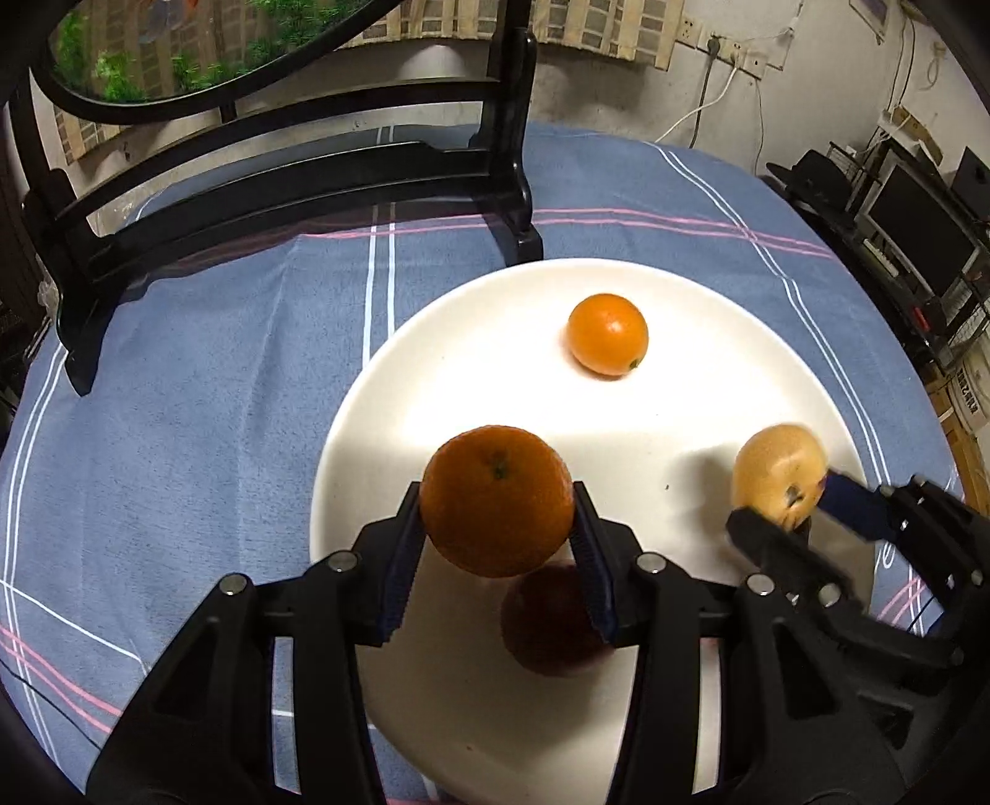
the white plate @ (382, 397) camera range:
14 cm
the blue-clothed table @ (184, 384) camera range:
15 cm
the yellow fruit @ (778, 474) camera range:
10 cm
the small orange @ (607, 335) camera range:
16 cm
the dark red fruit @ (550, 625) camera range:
9 cm
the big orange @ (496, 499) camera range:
9 cm
